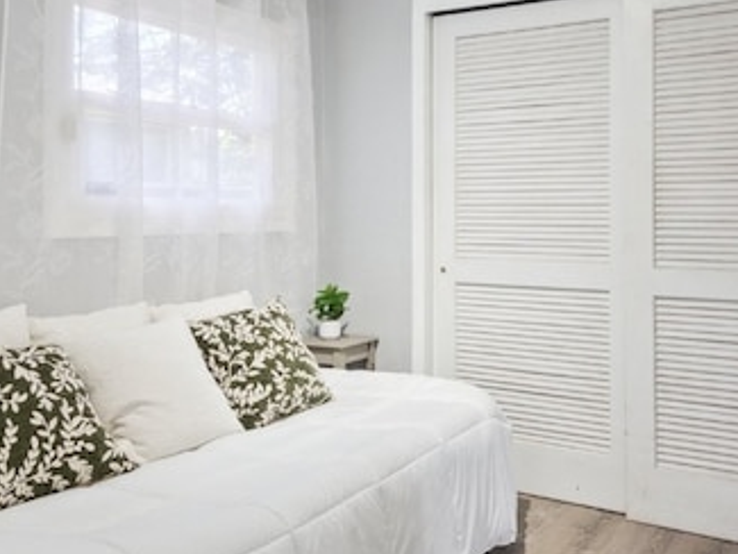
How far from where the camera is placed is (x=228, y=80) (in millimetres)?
3179

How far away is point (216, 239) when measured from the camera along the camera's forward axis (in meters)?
3.14

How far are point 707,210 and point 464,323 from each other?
3.99ft

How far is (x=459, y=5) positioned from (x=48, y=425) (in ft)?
8.08

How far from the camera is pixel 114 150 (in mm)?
2738

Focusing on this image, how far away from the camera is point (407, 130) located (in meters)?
3.59

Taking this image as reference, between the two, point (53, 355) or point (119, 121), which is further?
point (119, 121)

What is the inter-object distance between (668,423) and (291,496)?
1.76m

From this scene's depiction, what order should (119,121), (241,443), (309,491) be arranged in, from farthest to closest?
1. (119,121)
2. (241,443)
3. (309,491)

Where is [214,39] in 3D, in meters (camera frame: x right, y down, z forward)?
(-0.62, -0.96, 3.06)

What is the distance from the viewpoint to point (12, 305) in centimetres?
251

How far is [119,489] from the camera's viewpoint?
77.2 inches

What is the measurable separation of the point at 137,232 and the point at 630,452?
2.12 meters

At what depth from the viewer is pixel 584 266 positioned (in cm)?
316

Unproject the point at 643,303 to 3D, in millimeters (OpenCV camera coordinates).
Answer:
(1124, 106, 2983)

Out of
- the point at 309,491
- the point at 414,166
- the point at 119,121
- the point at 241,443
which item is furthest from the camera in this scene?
the point at 414,166

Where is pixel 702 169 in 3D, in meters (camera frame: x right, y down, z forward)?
(1.31, -0.42, 2.83)

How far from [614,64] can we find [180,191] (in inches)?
72.6

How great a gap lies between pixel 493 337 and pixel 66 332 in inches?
72.2

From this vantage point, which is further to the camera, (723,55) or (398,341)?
(398,341)

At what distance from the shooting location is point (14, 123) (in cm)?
249

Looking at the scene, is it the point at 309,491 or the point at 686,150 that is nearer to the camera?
the point at 309,491

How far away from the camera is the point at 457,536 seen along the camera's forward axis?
7.91ft
